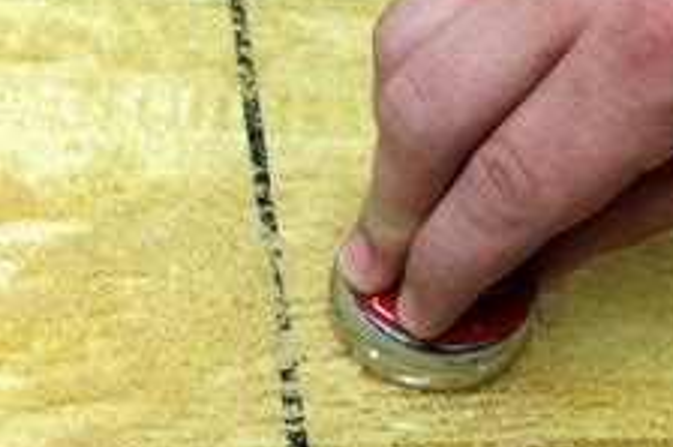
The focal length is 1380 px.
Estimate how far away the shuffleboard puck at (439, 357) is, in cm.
58.9
